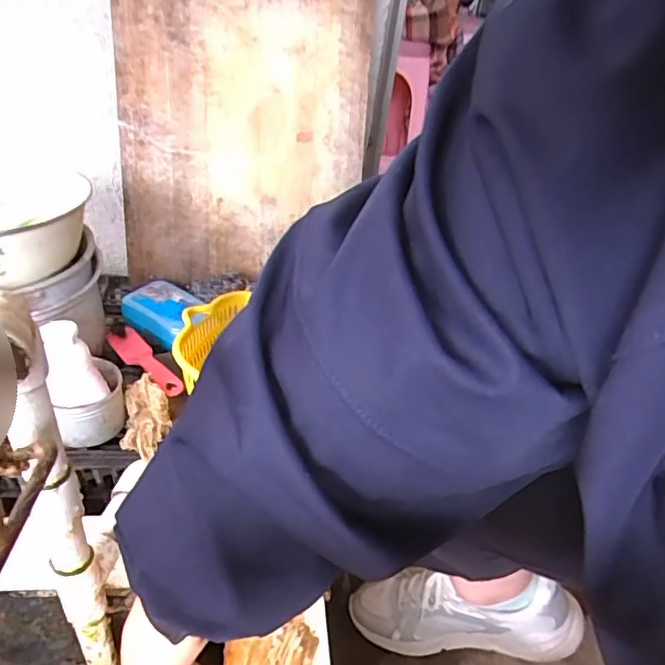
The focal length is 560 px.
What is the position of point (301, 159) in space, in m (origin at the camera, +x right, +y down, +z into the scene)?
(-0.041, -0.211, 0.728)

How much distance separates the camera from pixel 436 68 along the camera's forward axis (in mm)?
1807

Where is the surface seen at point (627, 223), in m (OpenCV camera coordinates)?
(0.081, -0.029, 0.164)

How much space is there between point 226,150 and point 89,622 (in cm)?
54.8

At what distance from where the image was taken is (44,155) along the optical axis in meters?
1.004

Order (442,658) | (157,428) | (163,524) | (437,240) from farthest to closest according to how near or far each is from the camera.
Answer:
(442,658) > (157,428) > (163,524) > (437,240)

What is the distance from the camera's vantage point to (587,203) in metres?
0.163

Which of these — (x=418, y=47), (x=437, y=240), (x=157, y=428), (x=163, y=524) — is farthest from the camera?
(x=418, y=47)

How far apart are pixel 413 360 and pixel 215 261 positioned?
58.8 cm

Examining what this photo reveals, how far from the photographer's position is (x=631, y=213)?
0.532ft

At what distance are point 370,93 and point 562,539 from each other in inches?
22.84

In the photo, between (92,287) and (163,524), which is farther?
(92,287)

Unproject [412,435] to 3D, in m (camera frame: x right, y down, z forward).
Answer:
(0.031, 0.041, 0.216)

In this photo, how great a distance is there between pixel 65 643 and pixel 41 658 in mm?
35

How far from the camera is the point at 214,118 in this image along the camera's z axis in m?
0.703

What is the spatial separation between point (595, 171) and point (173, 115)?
0.638 metres

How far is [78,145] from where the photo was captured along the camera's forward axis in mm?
1004

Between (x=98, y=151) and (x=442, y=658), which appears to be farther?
(x=98, y=151)

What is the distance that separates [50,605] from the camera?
432mm

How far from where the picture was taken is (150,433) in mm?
537

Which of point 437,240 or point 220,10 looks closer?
point 437,240

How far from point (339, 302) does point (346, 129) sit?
55.9 centimetres

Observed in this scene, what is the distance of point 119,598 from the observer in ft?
1.394
